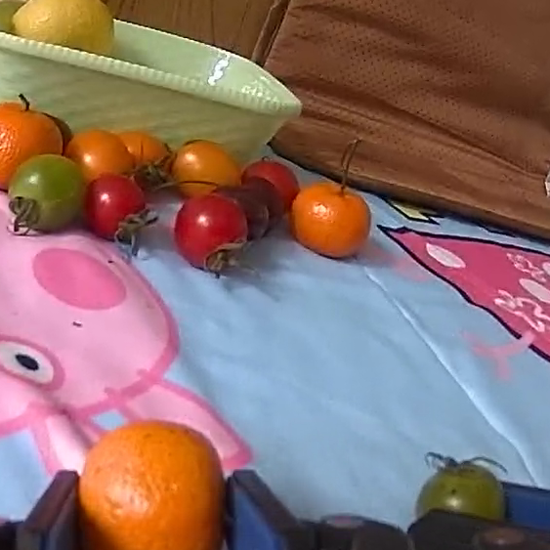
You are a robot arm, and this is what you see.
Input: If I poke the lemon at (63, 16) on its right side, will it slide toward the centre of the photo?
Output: no
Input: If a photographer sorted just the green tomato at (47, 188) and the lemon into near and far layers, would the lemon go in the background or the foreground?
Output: the background
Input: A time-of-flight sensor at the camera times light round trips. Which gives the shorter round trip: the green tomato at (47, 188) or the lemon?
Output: the green tomato
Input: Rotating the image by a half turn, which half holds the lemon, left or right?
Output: right
